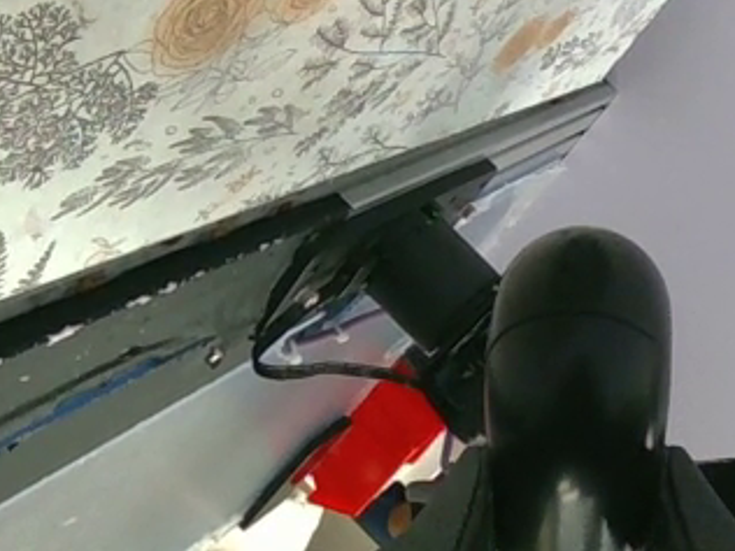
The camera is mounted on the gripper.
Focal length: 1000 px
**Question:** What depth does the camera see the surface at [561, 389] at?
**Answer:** Estimated at 11.9 cm.

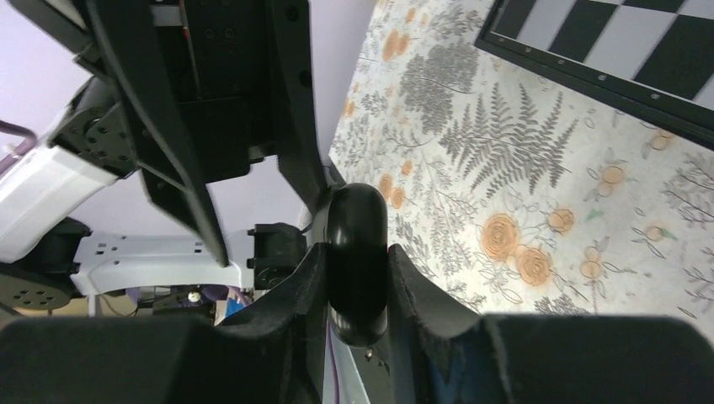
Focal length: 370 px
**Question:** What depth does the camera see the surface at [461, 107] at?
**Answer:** Estimated at 36.9 cm.

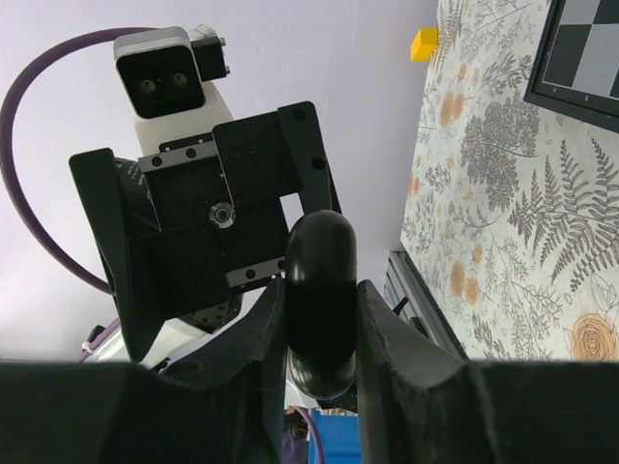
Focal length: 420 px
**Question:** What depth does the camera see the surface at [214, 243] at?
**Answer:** Estimated at 24.6 cm.

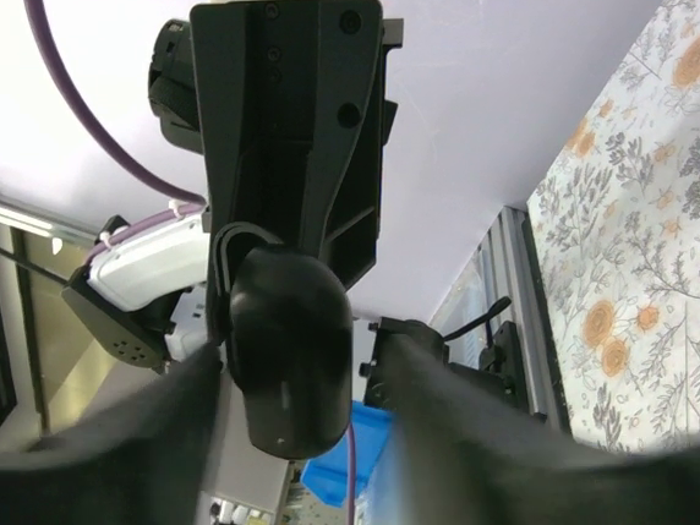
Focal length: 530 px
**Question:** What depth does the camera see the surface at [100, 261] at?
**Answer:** Estimated at 44.0 cm.

